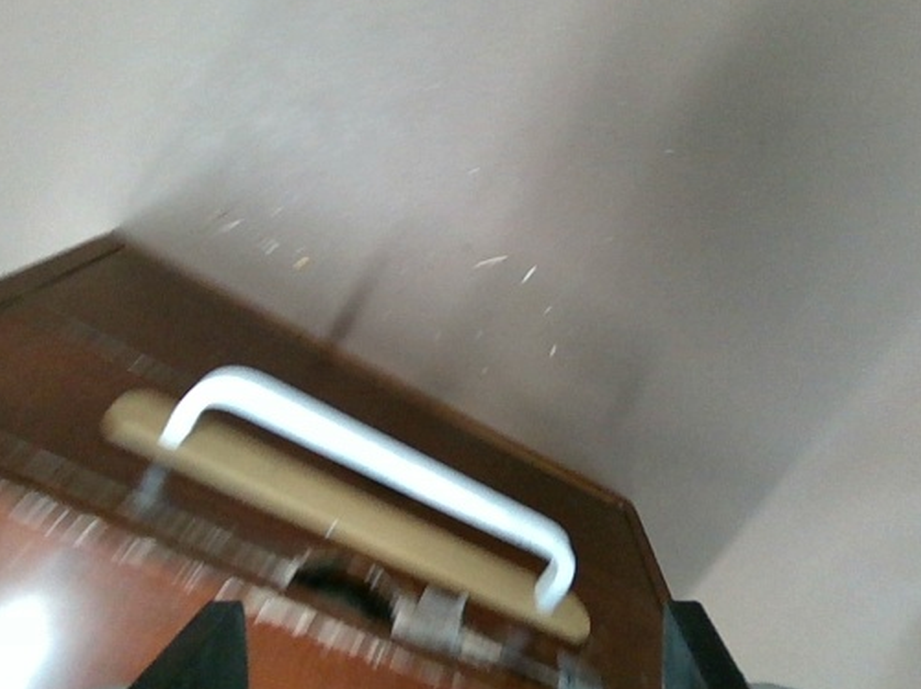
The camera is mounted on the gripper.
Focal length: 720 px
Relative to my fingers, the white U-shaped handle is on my left.
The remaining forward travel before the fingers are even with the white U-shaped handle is 8.6cm.
